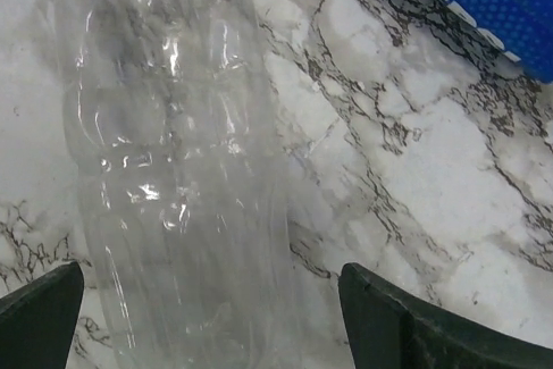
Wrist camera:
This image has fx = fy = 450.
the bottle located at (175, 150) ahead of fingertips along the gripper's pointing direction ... 5.8 centimetres.
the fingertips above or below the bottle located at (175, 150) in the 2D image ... Below.
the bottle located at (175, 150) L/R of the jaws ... Left.
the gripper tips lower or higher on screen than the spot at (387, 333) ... Higher.
